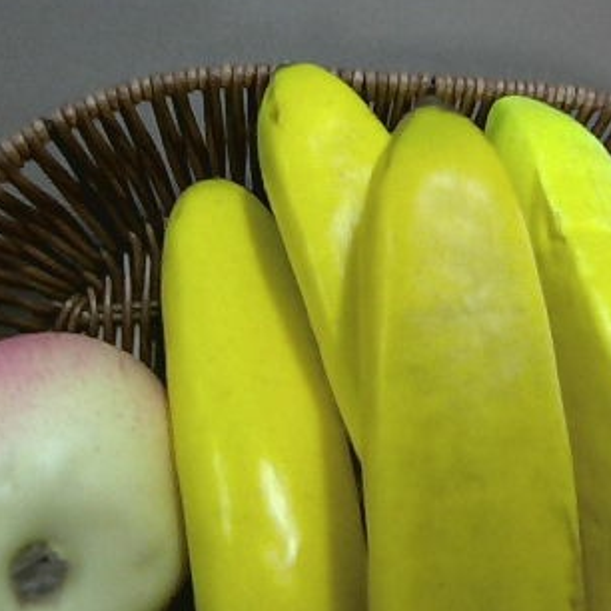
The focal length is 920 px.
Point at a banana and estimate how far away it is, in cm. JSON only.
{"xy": [270, 500], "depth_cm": 20.1}
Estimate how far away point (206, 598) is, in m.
0.202
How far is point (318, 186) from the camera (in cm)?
21.5
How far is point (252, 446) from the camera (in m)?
0.206
